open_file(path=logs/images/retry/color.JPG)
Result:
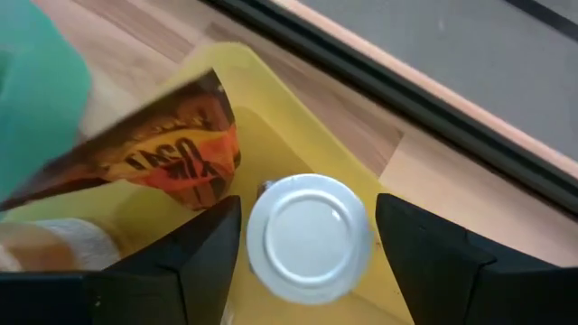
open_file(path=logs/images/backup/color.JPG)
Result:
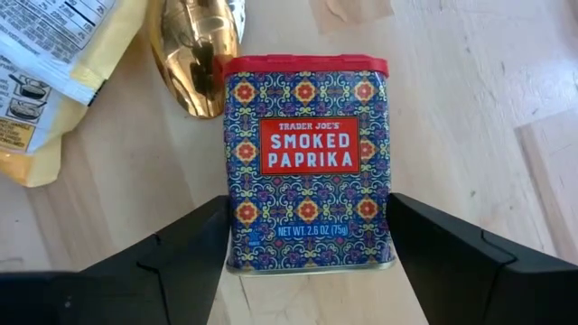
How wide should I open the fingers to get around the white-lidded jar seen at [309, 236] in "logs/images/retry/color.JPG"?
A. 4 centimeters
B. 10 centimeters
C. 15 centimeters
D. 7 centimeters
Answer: A
